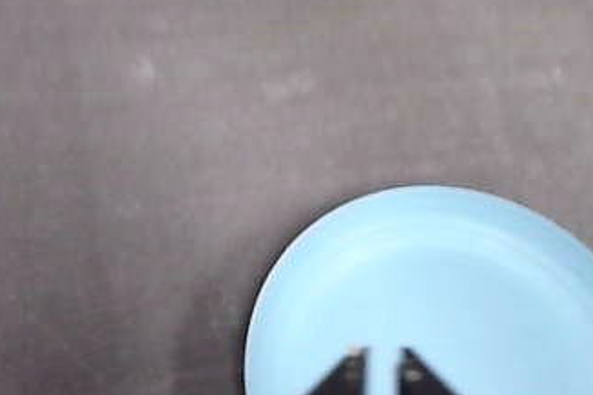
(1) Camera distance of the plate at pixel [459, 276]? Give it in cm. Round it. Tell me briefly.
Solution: 41 cm or so.
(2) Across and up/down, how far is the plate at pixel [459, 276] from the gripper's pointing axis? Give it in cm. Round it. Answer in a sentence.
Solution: Shift 4 cm to the right and 10 cm down.
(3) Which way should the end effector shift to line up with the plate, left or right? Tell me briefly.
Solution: right
